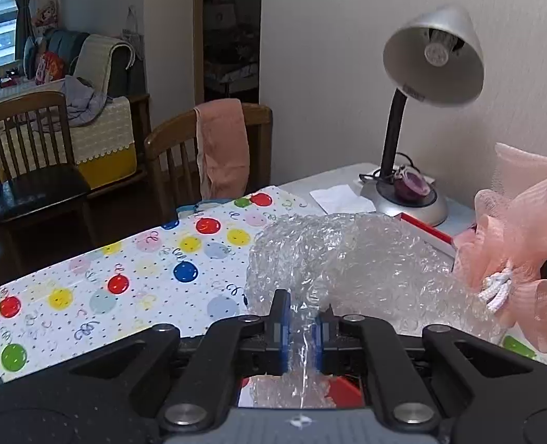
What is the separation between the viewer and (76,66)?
2.244m

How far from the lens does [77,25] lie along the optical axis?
9.421 ft

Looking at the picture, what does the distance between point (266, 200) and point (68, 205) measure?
1.031 m

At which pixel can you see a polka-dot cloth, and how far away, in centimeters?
(96,291), 54.7 centimeters

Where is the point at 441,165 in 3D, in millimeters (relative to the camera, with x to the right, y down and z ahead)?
(387, -131, 839)

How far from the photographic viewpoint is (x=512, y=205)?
0.692 ft

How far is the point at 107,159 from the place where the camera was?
188.0 centimetres

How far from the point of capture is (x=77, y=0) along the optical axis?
2727mm

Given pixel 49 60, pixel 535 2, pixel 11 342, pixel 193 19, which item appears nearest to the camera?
pixel 11 342

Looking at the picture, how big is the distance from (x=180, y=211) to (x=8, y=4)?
4.307 metres

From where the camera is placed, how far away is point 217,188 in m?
1.221

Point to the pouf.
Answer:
[543, 245]

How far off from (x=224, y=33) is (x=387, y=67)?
3.691 metres

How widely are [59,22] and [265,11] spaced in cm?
375.0

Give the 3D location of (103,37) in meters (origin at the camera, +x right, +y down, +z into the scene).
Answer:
(-1.039, -1.088, 1.997)

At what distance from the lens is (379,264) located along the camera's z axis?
0.169 m

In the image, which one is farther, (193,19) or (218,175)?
(193,19)

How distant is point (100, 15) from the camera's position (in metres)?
2.312

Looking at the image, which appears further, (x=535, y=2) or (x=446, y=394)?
(x=535, y=2)
